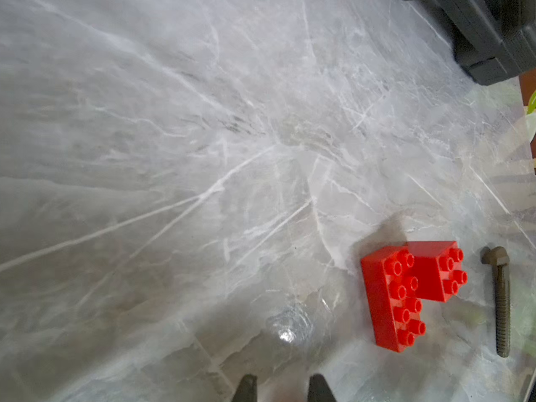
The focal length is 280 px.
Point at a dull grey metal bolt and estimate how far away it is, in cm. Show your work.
Position in the image: (495, 257)
Opposite edges: (495, 247), (497, 353)
Span in pixels = √((497 - 495)² + (353 - 247)²) = 106 px
True span ≈ 12.3 cm
Depth = focal length × true span / span in pixels = 280 × 12.3 / 106 = 32.5 cm
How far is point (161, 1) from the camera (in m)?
0.130
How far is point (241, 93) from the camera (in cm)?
15.2
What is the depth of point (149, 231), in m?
0.124
